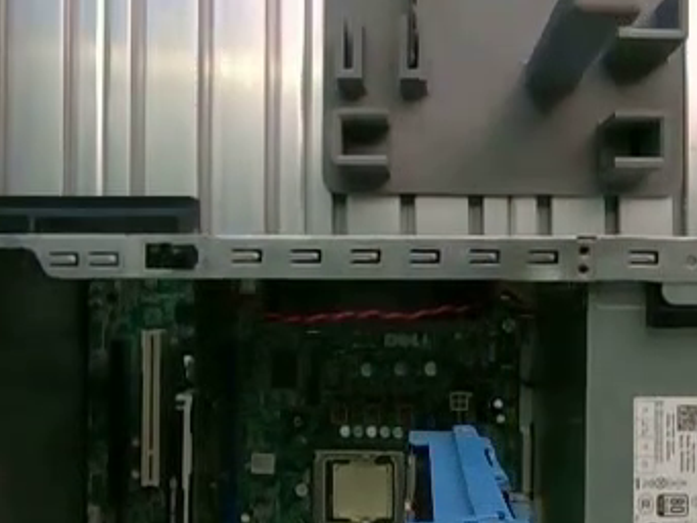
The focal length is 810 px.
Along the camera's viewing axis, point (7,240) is 317 mm out.
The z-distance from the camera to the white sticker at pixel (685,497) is 299 mm.
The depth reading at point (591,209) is 462 mm.
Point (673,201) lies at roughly 460 mm from the camera.
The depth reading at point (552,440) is 389 mm.
